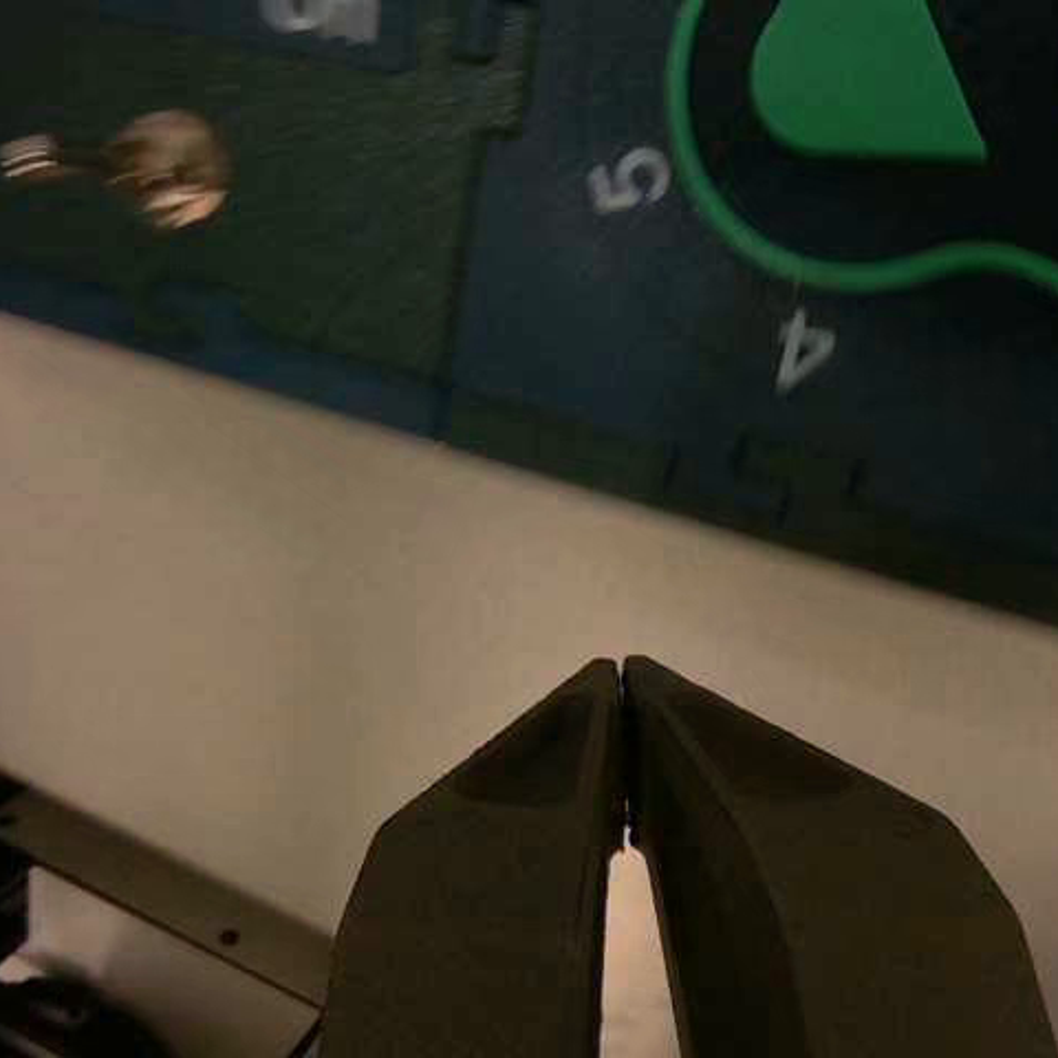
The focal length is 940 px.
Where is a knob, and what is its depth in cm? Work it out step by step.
Pixel: (867, 78)
Edge pixels: (750, 81), (957, 81)
Size in the image = 957 - 750 = 207 px
Actual size: about 2.5 cm
Depth = focal length * actual size / size in the image = 940 * 2.5 / 207 = 11.4 cm
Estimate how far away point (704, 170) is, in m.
0.12
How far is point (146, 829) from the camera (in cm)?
33.6
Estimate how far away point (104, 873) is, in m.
0.49
